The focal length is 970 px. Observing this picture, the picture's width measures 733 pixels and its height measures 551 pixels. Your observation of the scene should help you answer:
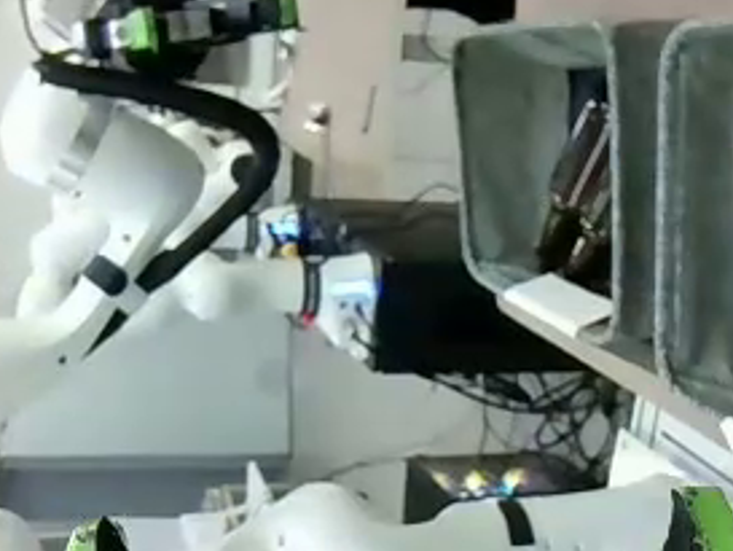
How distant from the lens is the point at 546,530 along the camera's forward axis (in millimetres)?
885

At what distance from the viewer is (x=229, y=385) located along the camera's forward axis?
584.6 cm

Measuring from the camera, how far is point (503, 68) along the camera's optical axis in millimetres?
862

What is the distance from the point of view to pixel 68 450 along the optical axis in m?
5.699

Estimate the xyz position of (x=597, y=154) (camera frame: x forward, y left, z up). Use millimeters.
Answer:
(830, -200, 105)

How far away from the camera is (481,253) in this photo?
884 mm

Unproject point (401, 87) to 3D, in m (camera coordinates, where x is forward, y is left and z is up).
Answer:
(2.175, -0.078, 0.422)

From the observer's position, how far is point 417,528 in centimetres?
88.3

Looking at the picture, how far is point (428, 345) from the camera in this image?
188.6 centimetres

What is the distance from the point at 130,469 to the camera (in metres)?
5.796

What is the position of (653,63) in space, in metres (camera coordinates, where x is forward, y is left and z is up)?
(0.601, -0.184, 0.137)

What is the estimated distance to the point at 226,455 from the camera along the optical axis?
19.472 ft
